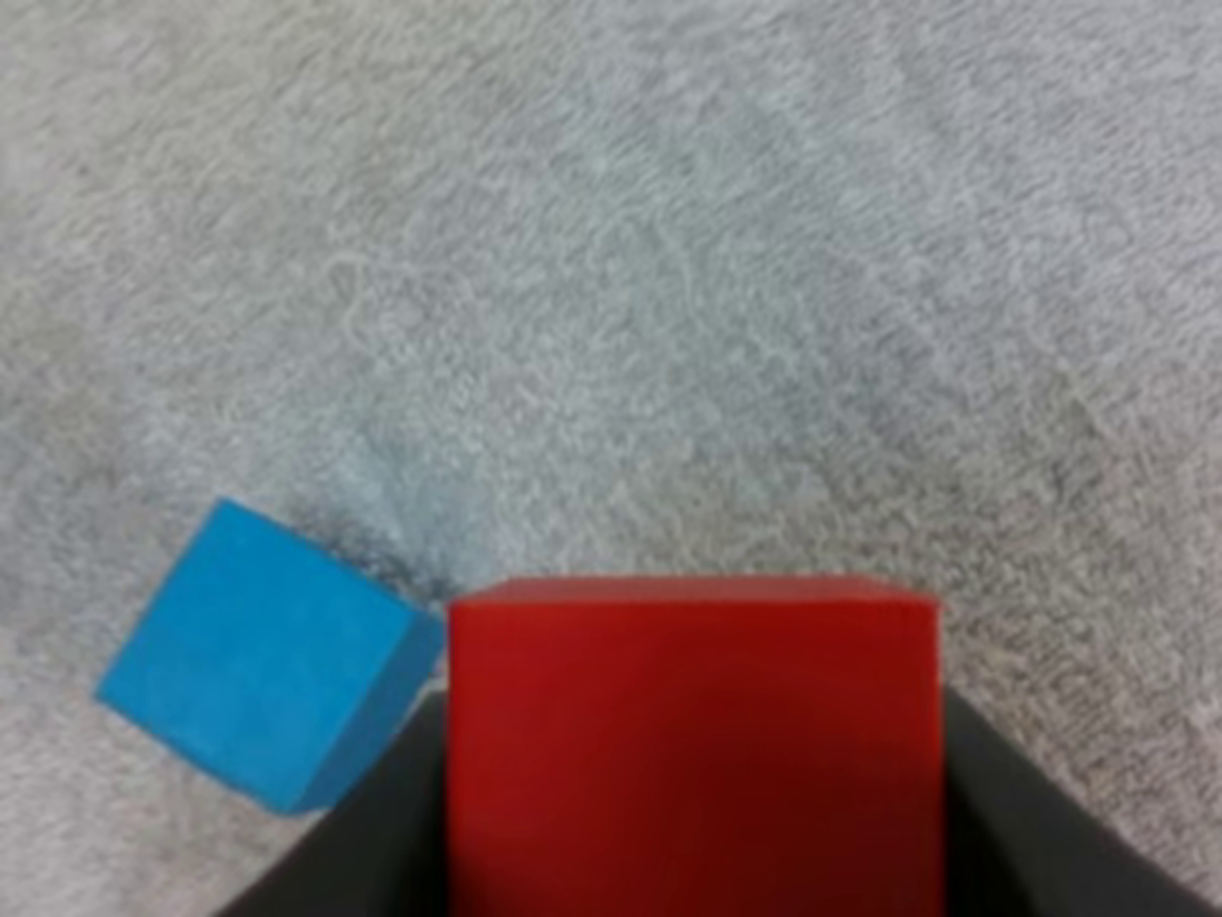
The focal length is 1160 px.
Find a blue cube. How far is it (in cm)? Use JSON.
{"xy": [270, 663], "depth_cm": 18.8}
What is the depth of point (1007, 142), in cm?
24.2
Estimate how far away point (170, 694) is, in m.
0.187
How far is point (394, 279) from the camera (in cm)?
23.6
